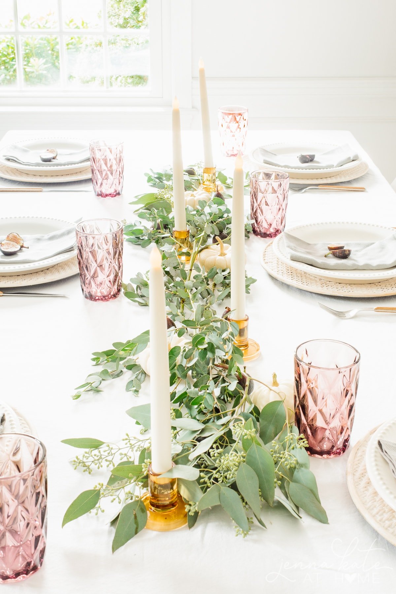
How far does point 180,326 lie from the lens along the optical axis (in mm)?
910

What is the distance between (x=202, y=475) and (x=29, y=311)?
55 centimetres

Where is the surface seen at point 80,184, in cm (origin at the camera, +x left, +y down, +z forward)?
(33, -32, 172)

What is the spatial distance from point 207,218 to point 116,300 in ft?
1.00

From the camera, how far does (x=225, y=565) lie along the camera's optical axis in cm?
52

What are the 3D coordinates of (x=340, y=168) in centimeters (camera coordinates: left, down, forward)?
(-40, -36, 170)

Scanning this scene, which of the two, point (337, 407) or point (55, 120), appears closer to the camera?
point (337, 407)

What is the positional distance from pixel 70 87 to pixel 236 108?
5.77 feet

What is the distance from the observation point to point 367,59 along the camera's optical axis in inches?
125

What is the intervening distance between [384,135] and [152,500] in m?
3.16

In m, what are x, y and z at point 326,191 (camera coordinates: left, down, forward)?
(-0.35, -0.29, 1.67)

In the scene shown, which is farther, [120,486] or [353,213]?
[353,213]

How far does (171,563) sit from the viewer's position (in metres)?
0.52

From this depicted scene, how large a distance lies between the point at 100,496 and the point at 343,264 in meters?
0.69

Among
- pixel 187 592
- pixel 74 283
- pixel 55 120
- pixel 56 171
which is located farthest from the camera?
pixel 55 120

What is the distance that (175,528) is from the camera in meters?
0.55

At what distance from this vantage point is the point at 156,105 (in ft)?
11.0

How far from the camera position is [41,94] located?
3332 millimetres

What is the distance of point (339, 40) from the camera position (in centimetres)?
314

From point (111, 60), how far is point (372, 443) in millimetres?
3116

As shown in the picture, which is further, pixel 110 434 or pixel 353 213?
pixel 353 213

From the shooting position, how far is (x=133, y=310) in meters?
1.03

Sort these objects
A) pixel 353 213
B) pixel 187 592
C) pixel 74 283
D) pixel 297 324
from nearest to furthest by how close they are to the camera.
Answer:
pixel 187 592 < pixel 297 324 < pixel 74 283 < pixel 353 213
